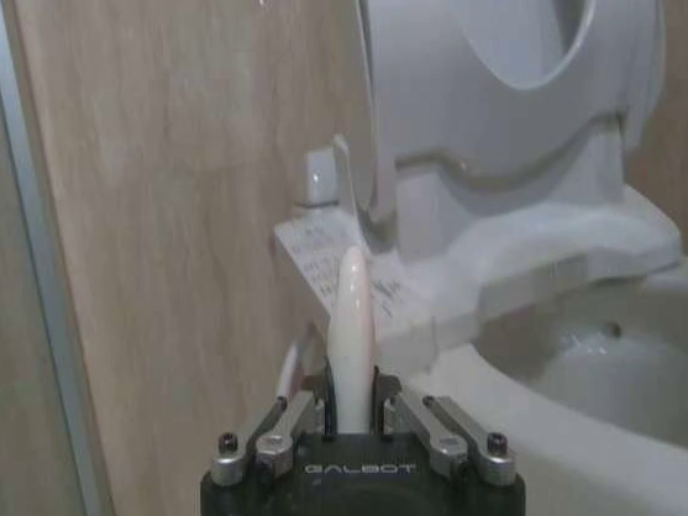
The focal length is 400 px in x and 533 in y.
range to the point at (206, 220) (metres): 0.64
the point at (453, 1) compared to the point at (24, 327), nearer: point at (453, 1)
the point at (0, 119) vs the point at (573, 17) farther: point at (0, 119)
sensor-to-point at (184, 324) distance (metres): 0.63
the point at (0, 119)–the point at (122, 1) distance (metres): 0.21
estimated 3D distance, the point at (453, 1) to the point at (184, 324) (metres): 0.51
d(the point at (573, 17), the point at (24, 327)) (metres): 0.74
